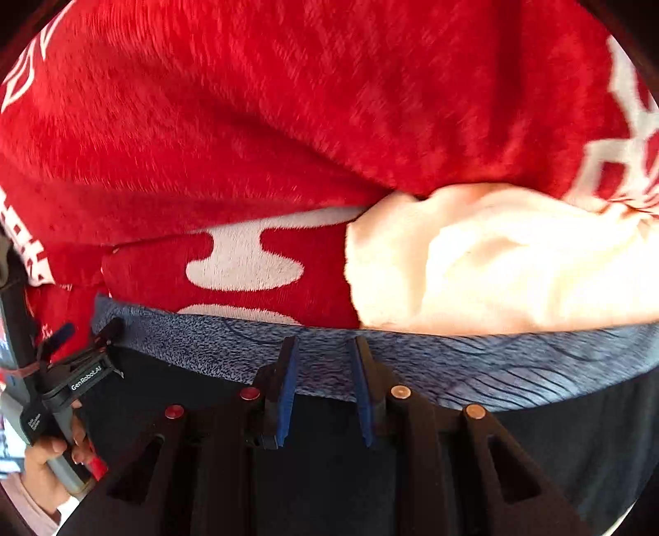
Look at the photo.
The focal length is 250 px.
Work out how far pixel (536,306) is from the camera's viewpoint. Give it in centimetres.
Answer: roughly 9.3cm
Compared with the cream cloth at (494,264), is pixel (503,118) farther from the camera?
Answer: no
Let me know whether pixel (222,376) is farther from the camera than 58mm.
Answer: yes
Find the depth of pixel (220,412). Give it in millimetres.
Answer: roughly 66mm
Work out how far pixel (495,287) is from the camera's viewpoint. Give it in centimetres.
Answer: roughly 10.0cm
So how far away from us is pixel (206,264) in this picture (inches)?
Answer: roughly 5.8in
